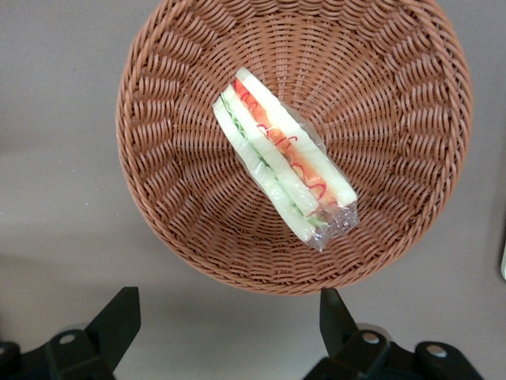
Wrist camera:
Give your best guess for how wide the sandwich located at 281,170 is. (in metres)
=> Something like 0.056 m.
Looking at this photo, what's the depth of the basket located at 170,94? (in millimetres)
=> Its depth is about 282 mm.
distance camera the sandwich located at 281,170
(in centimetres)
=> It's 21.2 cm away.
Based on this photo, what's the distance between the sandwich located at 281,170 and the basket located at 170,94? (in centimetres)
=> About 14.1 cm apart.
